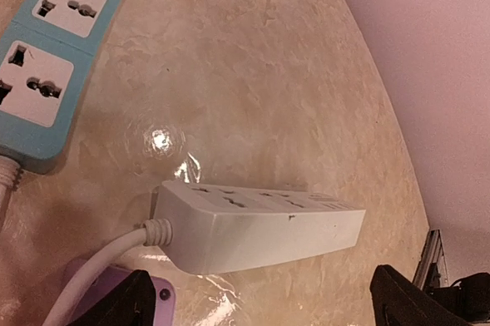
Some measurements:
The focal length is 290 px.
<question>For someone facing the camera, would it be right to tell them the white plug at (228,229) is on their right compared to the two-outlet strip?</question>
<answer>no</answer>
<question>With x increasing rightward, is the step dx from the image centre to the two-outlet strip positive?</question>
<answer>no</answer>
